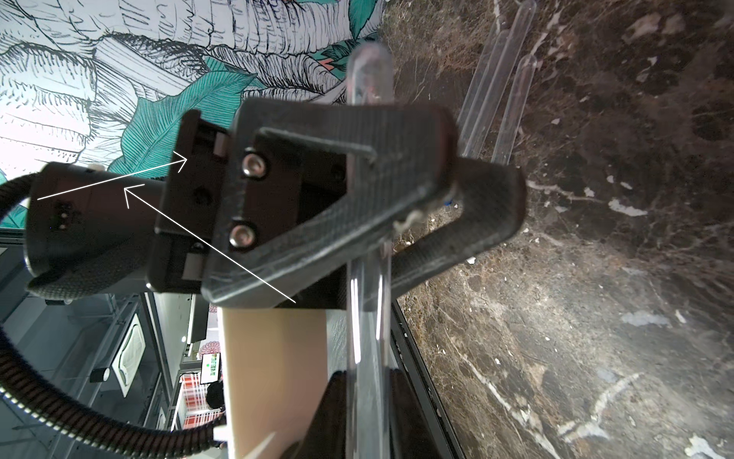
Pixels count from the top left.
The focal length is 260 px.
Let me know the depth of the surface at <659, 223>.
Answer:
14.5 cm
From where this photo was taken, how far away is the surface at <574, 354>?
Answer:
17.8 cm
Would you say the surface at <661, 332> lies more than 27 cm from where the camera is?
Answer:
nope
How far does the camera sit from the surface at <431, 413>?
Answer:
29.9 cm
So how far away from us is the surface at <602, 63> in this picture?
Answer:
17.4 cm
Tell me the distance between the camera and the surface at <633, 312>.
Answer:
15.2 cm
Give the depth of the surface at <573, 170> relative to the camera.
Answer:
18.6 cm
